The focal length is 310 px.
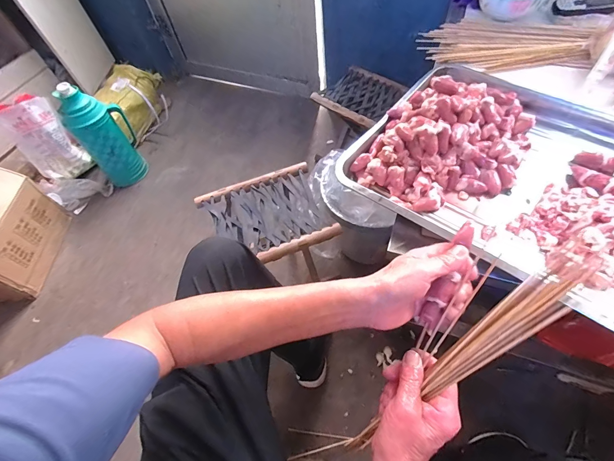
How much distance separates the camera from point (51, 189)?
1.10 meters

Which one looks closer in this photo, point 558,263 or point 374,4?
point 558,263

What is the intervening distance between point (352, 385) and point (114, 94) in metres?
1.28

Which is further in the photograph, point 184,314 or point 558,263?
point 558,263

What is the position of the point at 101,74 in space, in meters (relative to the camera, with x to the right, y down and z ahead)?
(-0.893, -0.677, 1.355)

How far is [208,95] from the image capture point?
54.11 inches

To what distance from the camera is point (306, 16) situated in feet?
3.65

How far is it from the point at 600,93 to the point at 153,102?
139.0 centimetres

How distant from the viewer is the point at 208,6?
1404 millimetres

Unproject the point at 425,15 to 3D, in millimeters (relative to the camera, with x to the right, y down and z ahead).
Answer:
(367, -663, 965)

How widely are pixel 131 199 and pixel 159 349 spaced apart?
0.98 meters

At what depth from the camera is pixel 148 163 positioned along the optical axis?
3.944 ft

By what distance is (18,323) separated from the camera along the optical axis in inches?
36.55

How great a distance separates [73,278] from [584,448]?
138.4 centimetres

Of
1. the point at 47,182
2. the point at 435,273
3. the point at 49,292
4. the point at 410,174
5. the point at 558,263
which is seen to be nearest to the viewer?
the point at 435,273

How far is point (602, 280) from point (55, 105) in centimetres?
145.3

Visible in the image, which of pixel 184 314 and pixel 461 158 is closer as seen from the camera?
pixel 184 314

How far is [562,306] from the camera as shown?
0.784 ft

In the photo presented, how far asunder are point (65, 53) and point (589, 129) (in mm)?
1563

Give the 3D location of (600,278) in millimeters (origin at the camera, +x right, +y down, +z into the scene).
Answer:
(330, 54, 351)

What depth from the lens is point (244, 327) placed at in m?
0.33

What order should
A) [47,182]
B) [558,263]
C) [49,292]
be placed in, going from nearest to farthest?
[558,263]
[49,292]
[47,182]

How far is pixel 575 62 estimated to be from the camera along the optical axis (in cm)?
56.1
